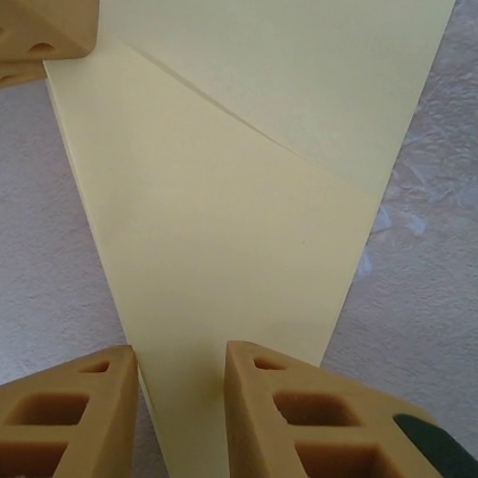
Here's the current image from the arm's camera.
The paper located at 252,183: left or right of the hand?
right
